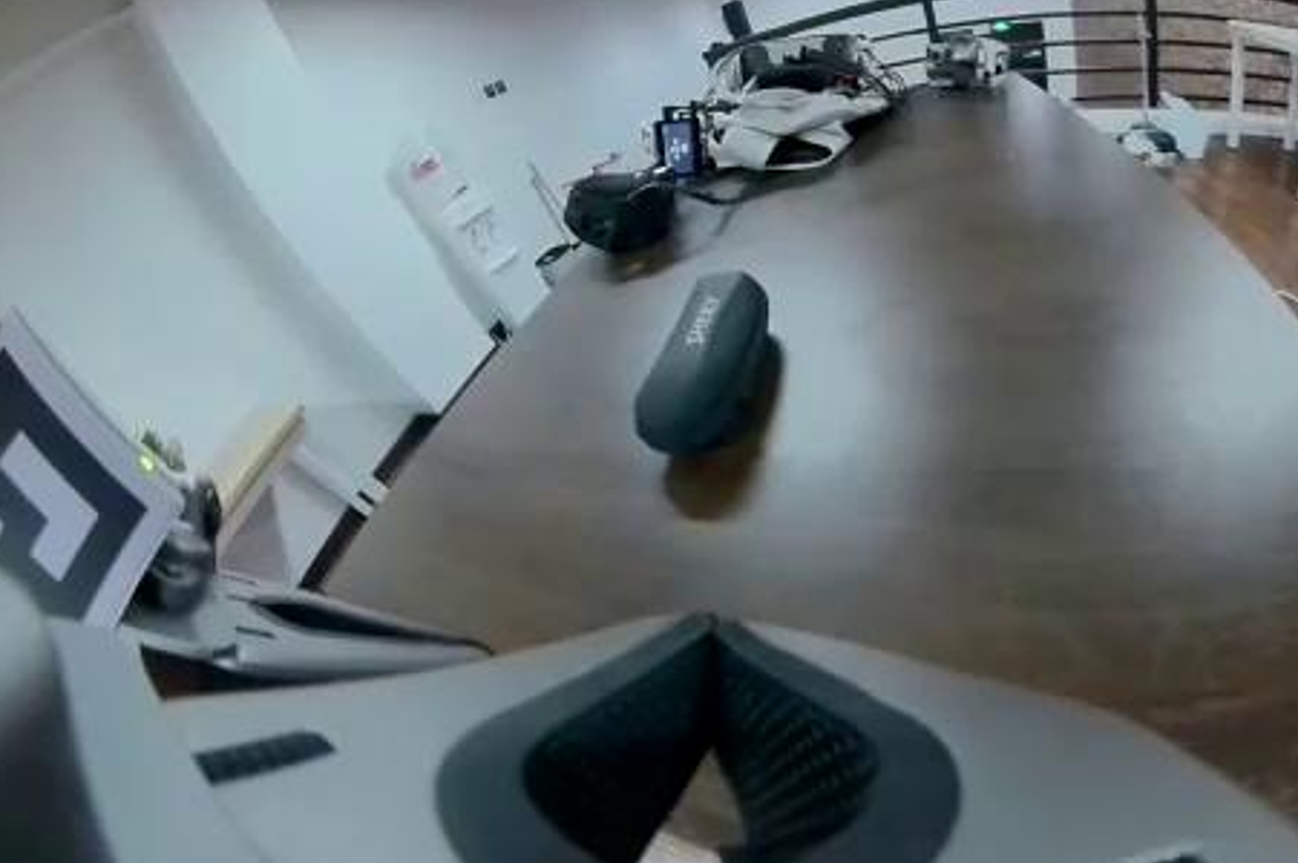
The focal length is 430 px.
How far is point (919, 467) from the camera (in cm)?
21.6
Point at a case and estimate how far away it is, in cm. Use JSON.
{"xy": [706, 361], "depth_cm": 26.2}
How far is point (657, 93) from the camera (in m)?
3.703
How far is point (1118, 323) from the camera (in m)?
0.221
